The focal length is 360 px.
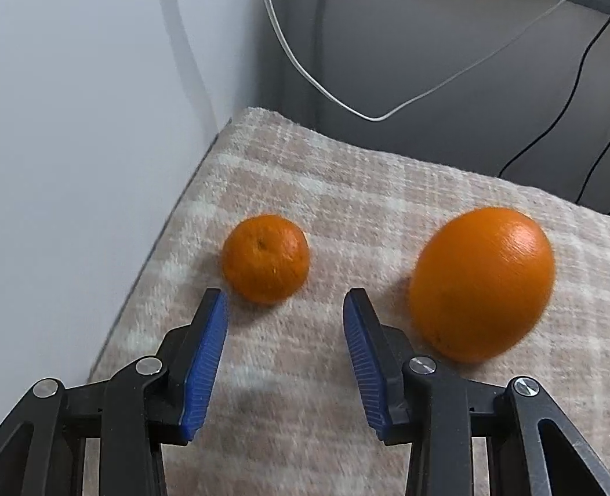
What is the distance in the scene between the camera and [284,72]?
359 mm

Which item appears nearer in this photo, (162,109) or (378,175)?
(162,109)

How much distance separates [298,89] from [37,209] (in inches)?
13.63

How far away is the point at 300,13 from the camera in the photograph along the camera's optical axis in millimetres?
300

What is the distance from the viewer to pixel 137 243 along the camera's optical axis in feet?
0.485

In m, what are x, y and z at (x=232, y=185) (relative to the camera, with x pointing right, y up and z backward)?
(-0.040, 0.034, -0.193)

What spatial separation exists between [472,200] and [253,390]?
0.177 meters

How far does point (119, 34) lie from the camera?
0.295ft

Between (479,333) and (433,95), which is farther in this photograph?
(433,95)

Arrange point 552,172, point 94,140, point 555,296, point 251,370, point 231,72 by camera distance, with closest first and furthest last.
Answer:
point 94,140
point 251,370
point 555,296
point 231,72
point 552,172

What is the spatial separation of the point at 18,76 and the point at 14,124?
12 mm

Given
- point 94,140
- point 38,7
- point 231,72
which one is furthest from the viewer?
point 231,72

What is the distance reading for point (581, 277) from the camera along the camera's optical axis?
0.620ft

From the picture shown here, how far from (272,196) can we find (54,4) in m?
0.149

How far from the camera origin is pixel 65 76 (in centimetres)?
7.4

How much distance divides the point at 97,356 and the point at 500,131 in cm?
41.6

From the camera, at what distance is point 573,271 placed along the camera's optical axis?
191 mm

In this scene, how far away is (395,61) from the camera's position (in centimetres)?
32.0

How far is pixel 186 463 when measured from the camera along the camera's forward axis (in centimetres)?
11.4

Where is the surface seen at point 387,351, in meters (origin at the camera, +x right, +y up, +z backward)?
(0.021, -0.027, -0.089)

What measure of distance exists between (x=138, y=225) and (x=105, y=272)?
2.9 centimetres

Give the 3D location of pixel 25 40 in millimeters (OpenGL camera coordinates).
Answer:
(-67, 48, -55)
